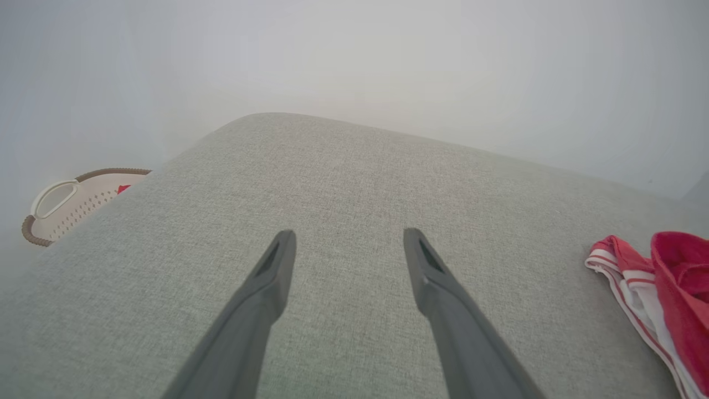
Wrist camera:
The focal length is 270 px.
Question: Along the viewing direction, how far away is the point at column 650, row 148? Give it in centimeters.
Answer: 57.0 cm

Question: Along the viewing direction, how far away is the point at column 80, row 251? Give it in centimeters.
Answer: 20.4 cm

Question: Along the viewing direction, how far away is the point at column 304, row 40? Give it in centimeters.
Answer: 57.4 cm

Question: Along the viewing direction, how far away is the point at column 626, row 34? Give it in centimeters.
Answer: 46.4 cm

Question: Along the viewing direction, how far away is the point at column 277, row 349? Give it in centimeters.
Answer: 16.5 cm

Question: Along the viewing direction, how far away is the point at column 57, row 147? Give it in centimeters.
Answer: 54.1 cm

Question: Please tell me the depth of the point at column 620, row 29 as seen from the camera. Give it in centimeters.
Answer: 46.1 cm

